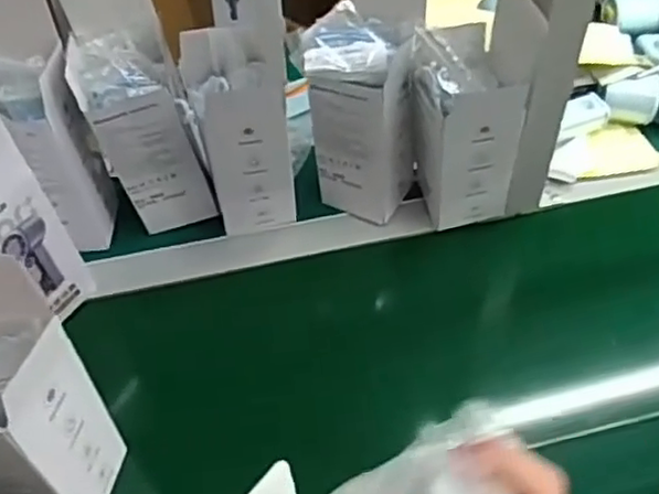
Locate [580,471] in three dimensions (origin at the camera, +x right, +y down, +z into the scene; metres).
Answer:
(0.263, 0.235, 0.747)

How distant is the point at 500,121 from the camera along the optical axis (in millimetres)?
594

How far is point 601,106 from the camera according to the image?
2.515 ft

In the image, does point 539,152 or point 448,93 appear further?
point 539,152

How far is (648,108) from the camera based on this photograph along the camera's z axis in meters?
0.766

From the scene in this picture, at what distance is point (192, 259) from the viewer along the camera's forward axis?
0.728 meters

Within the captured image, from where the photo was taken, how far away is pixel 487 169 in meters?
0.652

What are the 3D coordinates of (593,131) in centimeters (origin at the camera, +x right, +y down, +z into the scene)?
(28.7, -12.6, 76.9)

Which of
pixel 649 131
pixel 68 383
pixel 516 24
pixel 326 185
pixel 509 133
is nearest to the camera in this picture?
pixel 68 383

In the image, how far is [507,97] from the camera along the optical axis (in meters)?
0.581

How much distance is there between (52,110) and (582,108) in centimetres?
52.9

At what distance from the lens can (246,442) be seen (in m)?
0.878

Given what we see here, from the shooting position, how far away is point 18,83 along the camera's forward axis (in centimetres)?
60.4

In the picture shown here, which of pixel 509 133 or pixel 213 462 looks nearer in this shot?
pixel 509 133

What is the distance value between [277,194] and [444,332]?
317 millimetres

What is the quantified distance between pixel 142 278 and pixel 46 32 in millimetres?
240

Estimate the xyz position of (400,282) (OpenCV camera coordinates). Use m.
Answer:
(0.083, 0.042, 0.845)

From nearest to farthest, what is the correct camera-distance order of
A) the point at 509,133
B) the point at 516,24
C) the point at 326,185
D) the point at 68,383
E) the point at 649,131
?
1. the point at 68,383
2. the point at 516,24
3. the point at 509,133
4. the point at 326,185
5. the point at 649,131

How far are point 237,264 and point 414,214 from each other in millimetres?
190

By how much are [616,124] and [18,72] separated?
60.7cm

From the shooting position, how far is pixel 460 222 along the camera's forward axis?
0.700 meters

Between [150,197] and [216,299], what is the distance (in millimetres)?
195
